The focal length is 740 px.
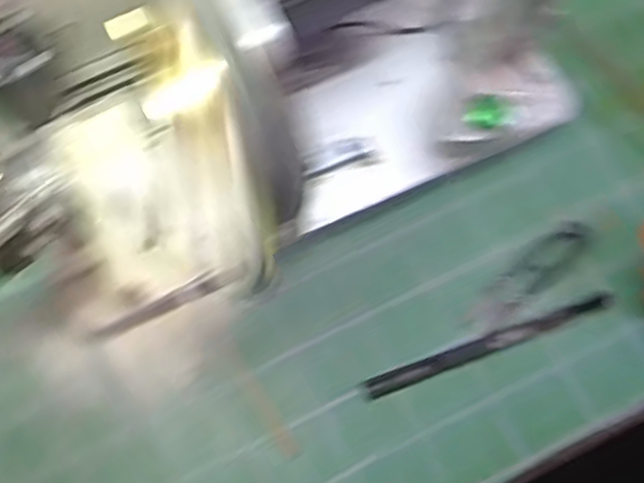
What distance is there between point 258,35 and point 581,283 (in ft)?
0.928

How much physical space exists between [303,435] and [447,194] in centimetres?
17.7

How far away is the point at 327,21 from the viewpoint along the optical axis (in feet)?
1.643

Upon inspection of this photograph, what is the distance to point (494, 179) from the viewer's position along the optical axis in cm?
48.8

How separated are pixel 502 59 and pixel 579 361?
19.6 cm

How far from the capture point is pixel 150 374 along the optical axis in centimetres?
45.5

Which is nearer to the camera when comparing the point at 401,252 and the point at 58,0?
the point at 58,0

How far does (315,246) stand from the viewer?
0.486 m

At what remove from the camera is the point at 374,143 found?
472 millimetres

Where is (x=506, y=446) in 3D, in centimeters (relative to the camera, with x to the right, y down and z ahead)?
(10.7, 11.9, 45.4)

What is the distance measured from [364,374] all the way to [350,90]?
182 millimetres

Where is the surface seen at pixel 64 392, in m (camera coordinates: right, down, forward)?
(-0.156, 0.092, 0.448)

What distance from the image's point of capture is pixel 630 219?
47.9 cm

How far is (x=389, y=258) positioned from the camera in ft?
1.591

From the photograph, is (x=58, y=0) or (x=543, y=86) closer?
(x=58, y=0)

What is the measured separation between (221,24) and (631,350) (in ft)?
1.059

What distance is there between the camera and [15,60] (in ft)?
1.294

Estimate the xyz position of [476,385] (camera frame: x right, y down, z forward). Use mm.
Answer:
(92, 86, 461)

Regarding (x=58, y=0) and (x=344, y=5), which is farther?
(x=344, y=5)

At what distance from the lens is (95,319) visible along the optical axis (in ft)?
1.483

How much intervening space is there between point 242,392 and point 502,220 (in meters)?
0.194
